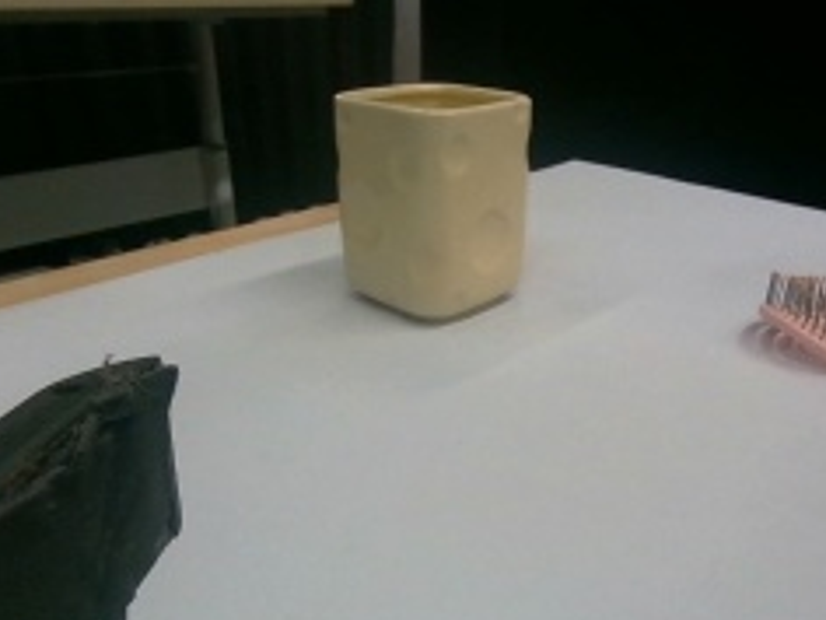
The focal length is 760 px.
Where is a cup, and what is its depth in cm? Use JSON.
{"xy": [432, 138], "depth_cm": 35.4}
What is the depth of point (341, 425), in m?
0.315
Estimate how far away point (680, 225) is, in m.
0.575
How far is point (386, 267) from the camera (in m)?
0.400
